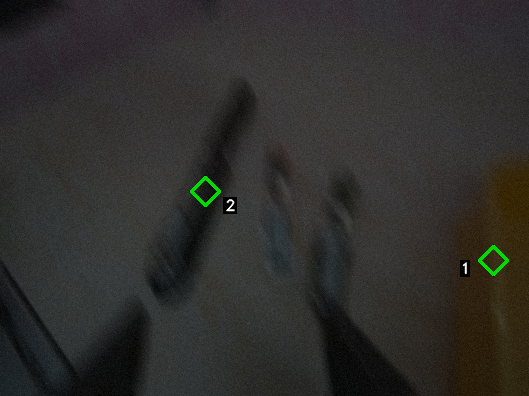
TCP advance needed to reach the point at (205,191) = 159 millimeters
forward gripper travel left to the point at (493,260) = 49 millimeters
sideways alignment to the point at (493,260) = Right: 160 millimeters
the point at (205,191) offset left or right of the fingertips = Left: 24 millimeters
